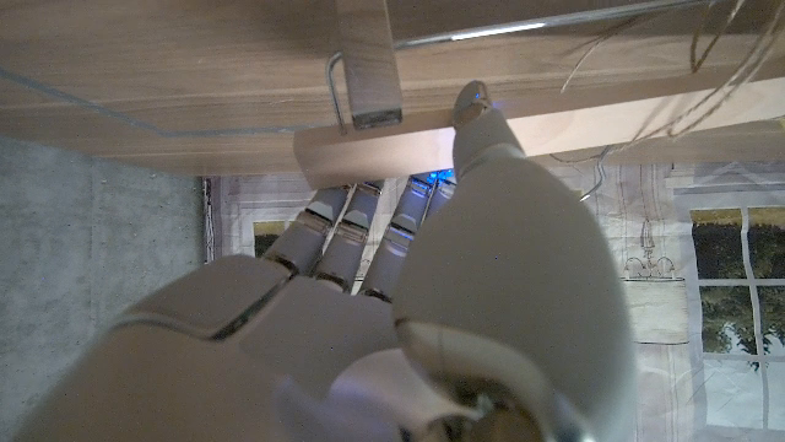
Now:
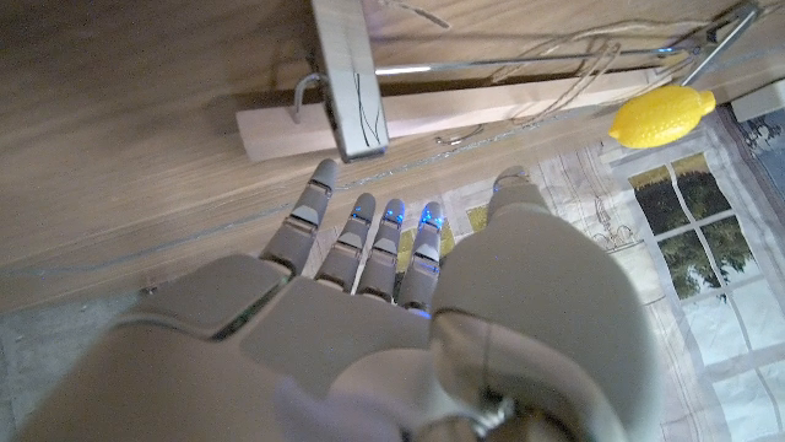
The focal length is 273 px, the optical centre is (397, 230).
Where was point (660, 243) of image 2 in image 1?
[702, 288]
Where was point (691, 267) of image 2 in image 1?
[729, 323]
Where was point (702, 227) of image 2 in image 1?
[759, 287]
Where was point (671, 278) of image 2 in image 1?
[702, 327]
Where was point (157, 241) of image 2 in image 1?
[221, 124]
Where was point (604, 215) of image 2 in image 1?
[648, 241]
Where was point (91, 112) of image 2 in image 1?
out of view
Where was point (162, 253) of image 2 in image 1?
[222, 141]
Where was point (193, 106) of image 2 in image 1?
out of view
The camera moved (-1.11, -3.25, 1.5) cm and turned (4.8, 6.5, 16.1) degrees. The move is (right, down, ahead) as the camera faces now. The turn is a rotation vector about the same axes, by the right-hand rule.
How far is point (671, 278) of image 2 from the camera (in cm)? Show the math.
Same point in image 1: (702, 327)
Lens distortion: small, but non-square pixels can throw off triangulation
Depth by eye: about 53.3 cm
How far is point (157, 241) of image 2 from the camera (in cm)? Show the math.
Same point in image 1: (221, 124)
Lens distortion: small, but non-square pixels can throw off triangulation
Depth by eye: about 28.5 cm
